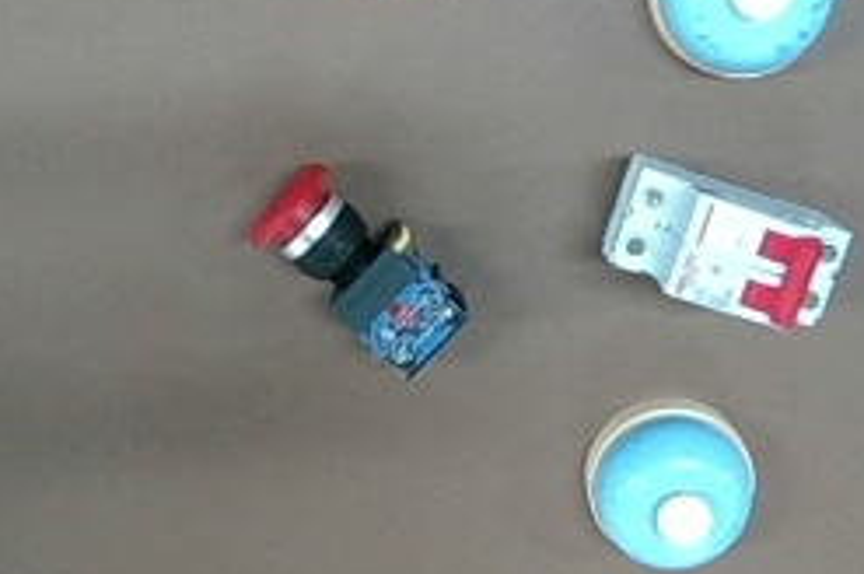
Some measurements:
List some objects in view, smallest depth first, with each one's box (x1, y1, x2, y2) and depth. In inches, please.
1. small toy figure: [602, 154, 854, 329]; 17.4 in
2. small toy figure: [252, 164, 469, 378]; 19.0 in
3. blue round toy: [584, 399, 756, 570]; 19.4 in

